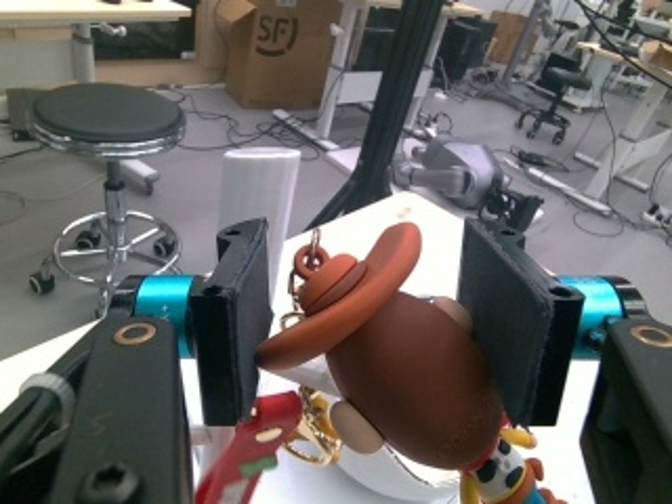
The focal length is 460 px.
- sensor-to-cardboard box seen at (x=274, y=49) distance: 2.3 m
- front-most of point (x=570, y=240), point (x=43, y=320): point (x=43, y=320)
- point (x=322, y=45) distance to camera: 2.5 m
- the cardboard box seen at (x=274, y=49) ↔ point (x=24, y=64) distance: 1.2 m
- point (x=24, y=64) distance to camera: 1.4 m
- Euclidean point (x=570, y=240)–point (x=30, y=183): 2.2 m
